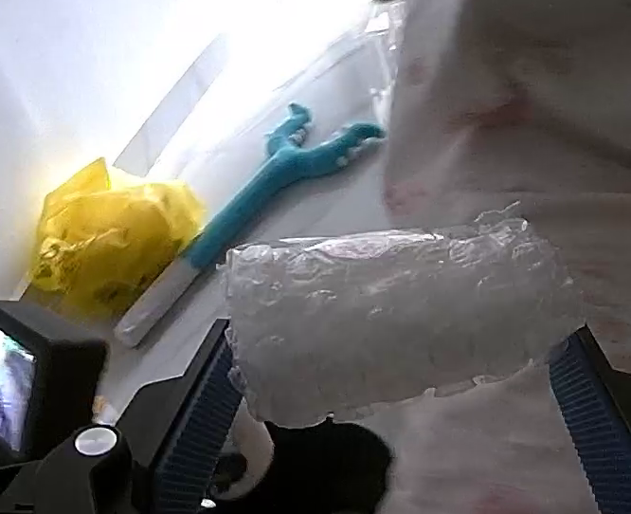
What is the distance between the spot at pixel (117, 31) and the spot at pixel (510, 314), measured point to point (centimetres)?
about 136.2 centimetres
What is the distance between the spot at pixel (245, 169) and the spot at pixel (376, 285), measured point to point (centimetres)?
about 115.8 centimetres
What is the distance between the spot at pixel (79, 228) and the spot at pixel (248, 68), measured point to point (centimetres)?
about 80.2 centimetres
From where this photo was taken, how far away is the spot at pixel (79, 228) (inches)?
about 39.5 inches
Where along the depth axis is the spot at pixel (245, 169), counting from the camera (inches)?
about 48.8 inches
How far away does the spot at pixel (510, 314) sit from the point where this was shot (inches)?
about 4.1 inches
